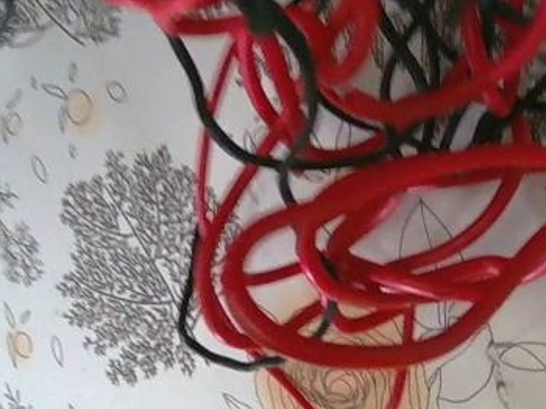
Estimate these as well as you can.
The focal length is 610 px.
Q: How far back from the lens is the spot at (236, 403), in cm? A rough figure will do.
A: 14 centimeters
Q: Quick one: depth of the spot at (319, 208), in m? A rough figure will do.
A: 0.08 meters
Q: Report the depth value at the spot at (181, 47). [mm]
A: 138 millimeters
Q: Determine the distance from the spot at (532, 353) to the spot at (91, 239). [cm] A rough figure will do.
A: 11 centimeters
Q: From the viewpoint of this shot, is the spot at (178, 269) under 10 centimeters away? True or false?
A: false
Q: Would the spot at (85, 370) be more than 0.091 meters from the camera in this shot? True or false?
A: true
